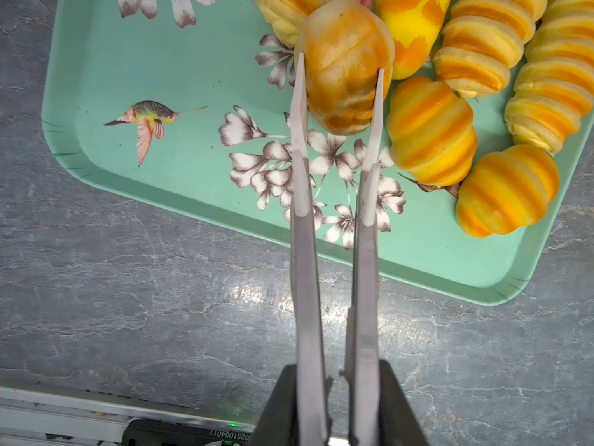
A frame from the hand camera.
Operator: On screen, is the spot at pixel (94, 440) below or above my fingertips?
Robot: In the photo, the spot at pixel (94, 440) is below the fingertips.
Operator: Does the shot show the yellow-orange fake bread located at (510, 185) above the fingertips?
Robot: Yes.
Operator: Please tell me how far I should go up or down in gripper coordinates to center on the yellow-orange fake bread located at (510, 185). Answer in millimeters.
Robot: It's 22 mm up in the gripper's frame.
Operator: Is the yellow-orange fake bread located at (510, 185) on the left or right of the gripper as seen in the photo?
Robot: Going by the photo, right.
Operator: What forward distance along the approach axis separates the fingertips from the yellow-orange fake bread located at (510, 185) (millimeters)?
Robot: That'd be 142 mm.
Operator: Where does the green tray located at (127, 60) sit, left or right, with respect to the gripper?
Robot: Easy: left.
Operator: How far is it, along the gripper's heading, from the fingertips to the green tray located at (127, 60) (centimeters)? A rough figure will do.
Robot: Approximately 19 cm.
